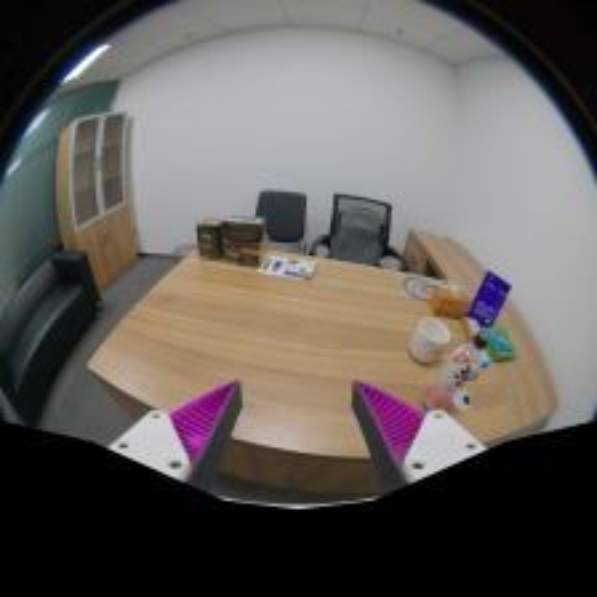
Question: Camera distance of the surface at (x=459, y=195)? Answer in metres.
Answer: It's roughly 1.403 m from the lens.

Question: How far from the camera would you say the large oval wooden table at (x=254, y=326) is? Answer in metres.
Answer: It's about 0.594 m away.

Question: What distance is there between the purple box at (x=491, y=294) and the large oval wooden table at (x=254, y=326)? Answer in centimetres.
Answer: The distance is about 80.6 cm.

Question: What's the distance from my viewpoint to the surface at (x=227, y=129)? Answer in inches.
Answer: Approximately 58.8 in.

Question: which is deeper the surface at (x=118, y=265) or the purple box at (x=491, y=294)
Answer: I'd go with the surface at (x=118, y=265).

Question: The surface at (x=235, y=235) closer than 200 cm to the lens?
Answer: yep

